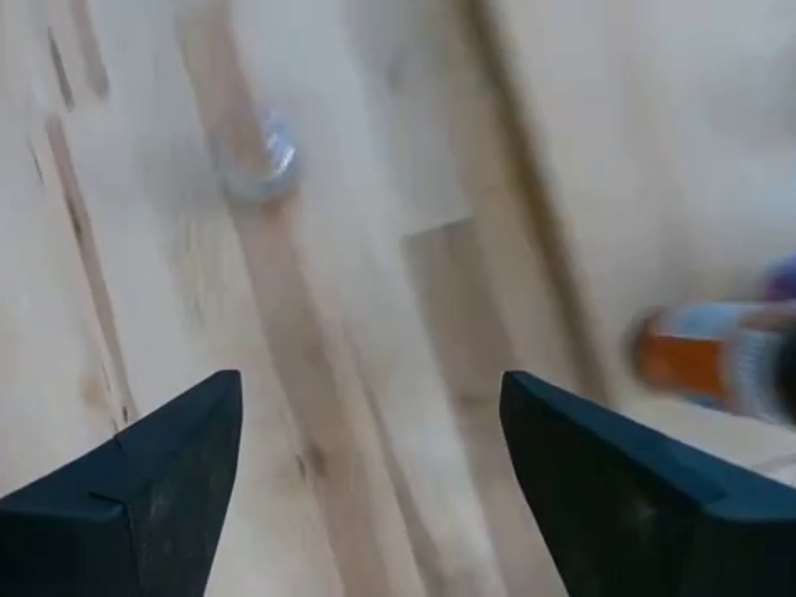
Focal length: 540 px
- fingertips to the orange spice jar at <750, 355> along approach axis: 6.9 cm
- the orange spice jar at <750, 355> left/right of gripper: right
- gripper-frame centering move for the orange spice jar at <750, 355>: right 13.5 cm; down 2.6 cm
